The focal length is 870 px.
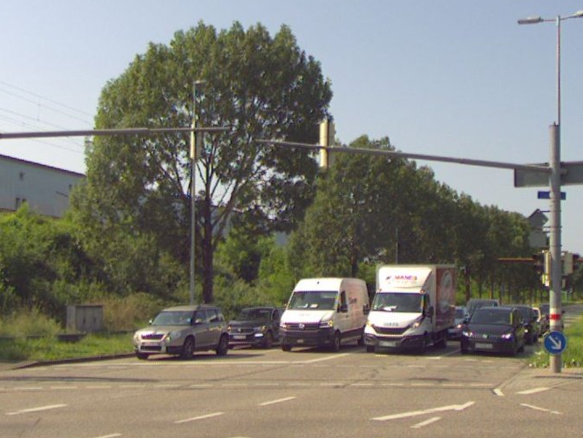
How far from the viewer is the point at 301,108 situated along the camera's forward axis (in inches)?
1380

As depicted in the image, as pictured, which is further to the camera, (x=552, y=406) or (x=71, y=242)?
(x=71, y=242)

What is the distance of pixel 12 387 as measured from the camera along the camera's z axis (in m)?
16.0

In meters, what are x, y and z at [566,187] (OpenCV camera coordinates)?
(7.41, -0.79, 24.43)

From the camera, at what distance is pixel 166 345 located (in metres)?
25.2

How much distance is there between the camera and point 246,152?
42079 millimetres

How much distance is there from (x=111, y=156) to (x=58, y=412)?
23.7m

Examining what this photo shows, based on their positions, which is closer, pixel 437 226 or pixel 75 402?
pixel 75 402

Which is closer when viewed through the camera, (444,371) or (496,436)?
(496,436)

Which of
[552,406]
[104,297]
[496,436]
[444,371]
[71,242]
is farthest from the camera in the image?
[71,242]

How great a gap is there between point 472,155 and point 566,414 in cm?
1060

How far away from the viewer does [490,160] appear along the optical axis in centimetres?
2326

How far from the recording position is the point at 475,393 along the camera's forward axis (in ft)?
54.6

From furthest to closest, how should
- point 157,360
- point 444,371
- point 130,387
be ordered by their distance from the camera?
point 157,360, point 444,371, point 130,387

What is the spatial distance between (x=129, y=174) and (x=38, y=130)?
1404 cm

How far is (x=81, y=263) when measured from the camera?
40390 mm

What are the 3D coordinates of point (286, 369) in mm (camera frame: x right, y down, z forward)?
(-148, 3530, 21036)

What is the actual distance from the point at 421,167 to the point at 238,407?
2341 inches

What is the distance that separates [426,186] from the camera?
231 ft

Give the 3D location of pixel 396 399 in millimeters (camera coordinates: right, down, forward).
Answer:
(1834, 3043, 15265)

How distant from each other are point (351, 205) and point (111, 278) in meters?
21.2

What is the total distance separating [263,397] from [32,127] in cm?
914

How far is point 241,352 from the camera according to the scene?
1083 inches
